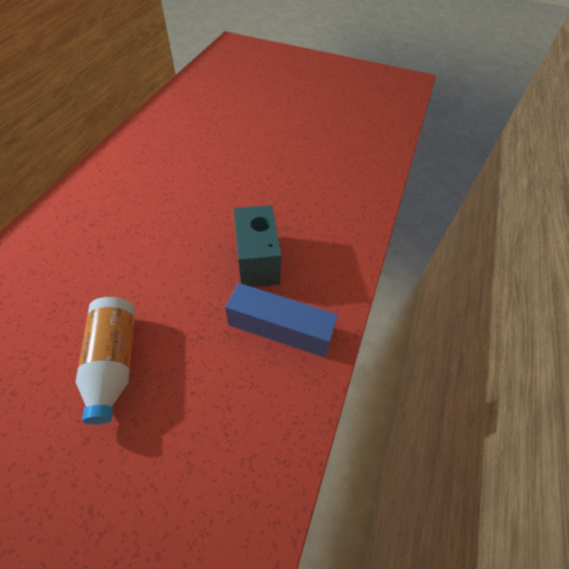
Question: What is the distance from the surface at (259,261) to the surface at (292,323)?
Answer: roughly 4 inches

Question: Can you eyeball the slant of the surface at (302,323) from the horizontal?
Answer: roughly 0°

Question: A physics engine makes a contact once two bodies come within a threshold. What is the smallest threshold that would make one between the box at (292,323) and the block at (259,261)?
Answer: roughly 1 inch

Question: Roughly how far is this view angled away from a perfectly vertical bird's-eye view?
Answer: roughly 35°

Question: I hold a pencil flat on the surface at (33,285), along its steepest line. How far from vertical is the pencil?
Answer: roughly 90°

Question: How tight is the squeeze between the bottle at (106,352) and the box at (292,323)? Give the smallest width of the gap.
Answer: roughly 5 inches

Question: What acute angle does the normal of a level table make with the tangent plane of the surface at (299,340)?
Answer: roughly 0°

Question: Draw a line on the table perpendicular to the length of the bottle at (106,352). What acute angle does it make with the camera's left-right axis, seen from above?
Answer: roughly 11°

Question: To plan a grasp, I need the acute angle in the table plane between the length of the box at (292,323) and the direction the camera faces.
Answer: roughly 73°

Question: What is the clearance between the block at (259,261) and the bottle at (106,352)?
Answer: roughly 6 inches

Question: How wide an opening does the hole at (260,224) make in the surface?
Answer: roughly 1 inch

